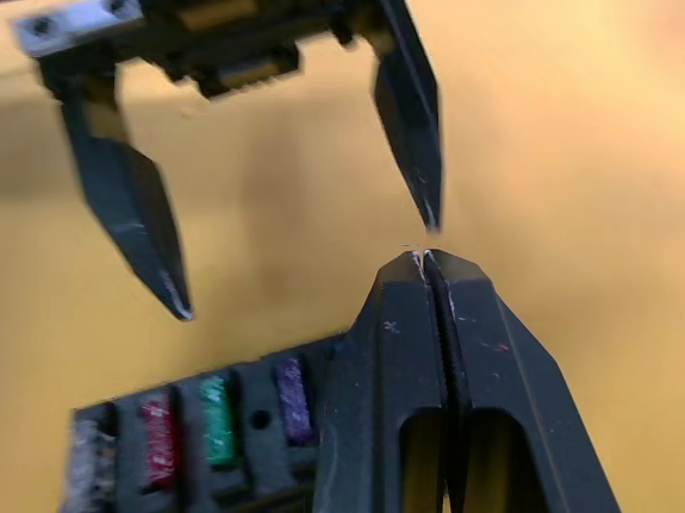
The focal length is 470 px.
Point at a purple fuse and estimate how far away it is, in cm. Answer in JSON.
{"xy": [294, 411], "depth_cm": 11.9}
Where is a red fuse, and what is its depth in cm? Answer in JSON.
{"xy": [155, 408], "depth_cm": 12.0}
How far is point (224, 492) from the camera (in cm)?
11.2
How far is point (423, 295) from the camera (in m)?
0.074
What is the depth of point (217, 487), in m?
0.111
